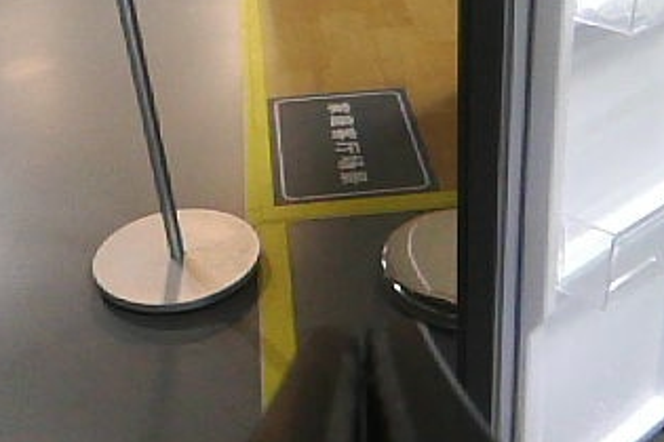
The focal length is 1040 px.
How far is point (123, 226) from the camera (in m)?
1.844
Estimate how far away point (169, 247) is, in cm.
169.3
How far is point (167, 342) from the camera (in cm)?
155.6
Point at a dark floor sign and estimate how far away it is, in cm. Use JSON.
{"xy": [348, 144], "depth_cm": 207.8}
